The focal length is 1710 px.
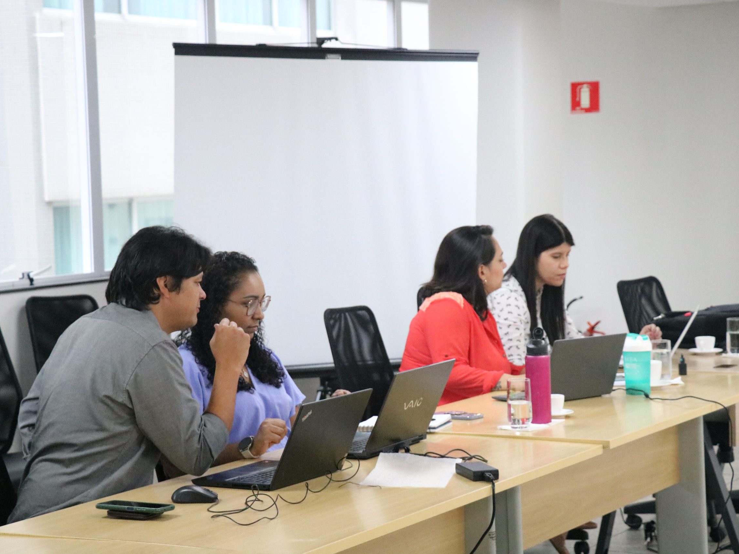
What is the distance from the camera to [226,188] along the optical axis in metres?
7.73

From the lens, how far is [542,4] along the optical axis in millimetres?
10162

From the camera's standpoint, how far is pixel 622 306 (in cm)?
893

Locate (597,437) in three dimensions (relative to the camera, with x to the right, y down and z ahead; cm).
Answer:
(59, 42, 443)

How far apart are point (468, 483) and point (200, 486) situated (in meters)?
0.59

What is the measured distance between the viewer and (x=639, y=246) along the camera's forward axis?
40.6ft

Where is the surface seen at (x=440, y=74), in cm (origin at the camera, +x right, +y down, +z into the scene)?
(36, -104, 873)

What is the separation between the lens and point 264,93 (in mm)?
7893

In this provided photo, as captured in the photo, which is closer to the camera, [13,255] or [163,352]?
[163,352]

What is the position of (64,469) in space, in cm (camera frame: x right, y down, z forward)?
(-69, 44, 388)

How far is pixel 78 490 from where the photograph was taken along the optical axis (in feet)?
12.7

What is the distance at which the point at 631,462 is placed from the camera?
5.07 meters

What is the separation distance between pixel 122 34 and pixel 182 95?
949 mm

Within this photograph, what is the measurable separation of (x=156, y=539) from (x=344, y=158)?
5.24 meters

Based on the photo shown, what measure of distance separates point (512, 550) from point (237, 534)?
1.04 m

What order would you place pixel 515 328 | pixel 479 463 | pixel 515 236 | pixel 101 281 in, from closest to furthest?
pixel 479 463, pixel 515 328, pixel 101 281, pixel 515 236

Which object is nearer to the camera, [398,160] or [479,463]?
[479,463]

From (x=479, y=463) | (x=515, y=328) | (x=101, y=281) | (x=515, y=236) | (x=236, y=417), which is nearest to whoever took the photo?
(x=479, y=463)

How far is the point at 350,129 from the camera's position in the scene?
8303mm

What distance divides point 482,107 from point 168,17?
7.33ft

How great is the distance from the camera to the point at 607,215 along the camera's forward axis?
12.4 meters

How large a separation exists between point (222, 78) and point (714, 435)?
108 inches

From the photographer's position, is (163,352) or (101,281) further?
(101,281)
